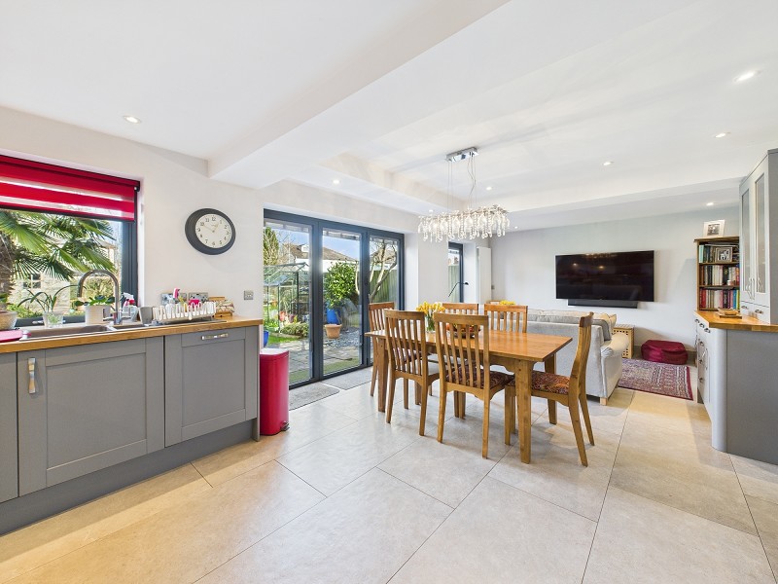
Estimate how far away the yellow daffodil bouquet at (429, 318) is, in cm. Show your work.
Edges: (415, 309), (445, 309)
True size ≈ 29.7 cm
Size in pixels = 445 - 415 = 30 px
Focal length ≈ 320 px
Depth = focal length * true size / size in pixels = 320 * 29.7 / 30 = 316.8 cm
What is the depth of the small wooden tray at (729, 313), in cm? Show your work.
Edges: (717, 313), (740, 313)
True size ≈ 19.1 cm
Size in pixels = 740 - 717 = 23 px
Depth = focal length * true size / size in pixels = 320 * 19.1 / 23 = 265.7 cm
